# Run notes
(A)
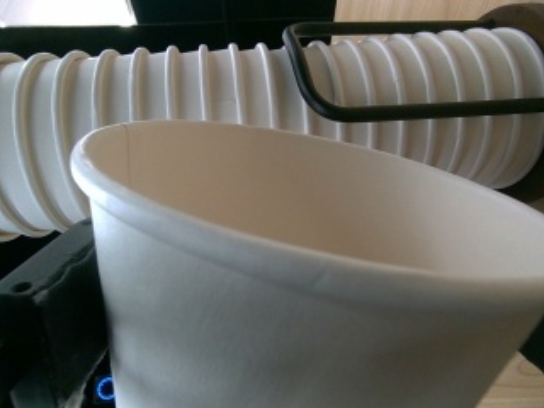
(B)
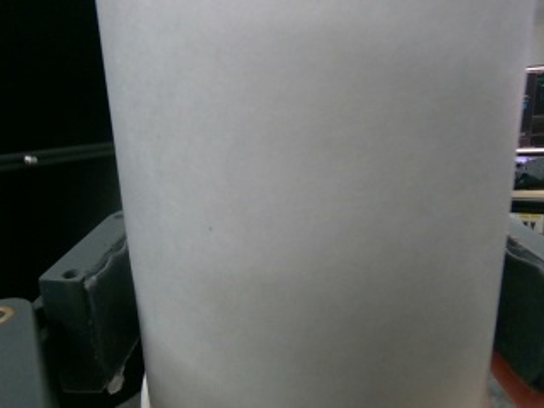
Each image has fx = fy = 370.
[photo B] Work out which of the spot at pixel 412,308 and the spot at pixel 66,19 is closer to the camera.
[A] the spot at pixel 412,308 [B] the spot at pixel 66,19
[A]
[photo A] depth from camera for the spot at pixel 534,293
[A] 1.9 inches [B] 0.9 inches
[A]
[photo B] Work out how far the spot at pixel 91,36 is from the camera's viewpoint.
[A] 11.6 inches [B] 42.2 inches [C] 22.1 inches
[B]
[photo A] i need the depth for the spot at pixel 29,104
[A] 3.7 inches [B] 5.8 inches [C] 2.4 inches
[B]
